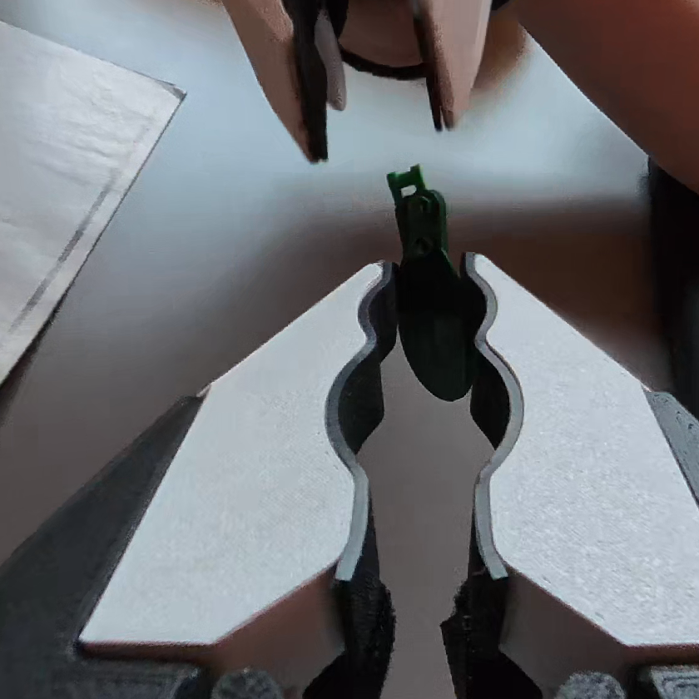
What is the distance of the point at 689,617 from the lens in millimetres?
63

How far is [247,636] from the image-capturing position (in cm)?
6.8

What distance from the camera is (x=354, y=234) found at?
280 mm

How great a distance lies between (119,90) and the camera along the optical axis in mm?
289

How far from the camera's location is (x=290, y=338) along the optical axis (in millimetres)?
110

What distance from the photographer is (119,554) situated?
7.8cm

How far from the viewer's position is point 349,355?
0.341 feet

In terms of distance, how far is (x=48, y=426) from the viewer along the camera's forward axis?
0.210m
